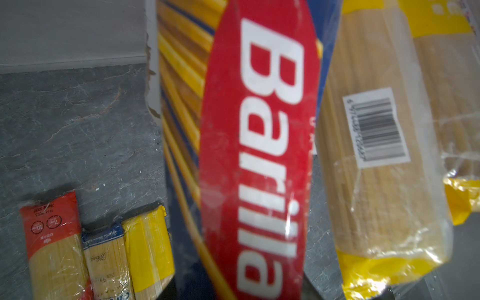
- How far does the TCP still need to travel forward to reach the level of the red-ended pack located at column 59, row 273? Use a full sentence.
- The forward offset of the red-ended pack located at column 59, row 273 from the gripper's fingertips along the gripper's pointing direction is 11.0cm.
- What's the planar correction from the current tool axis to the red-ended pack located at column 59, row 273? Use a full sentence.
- The in-plane displacement from the gripper axis to the red-ended pack located at column 59, row 273 amounts to 31.5cm to the left and 23.7cm down.
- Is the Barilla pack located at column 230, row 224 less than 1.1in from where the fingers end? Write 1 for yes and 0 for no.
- 0
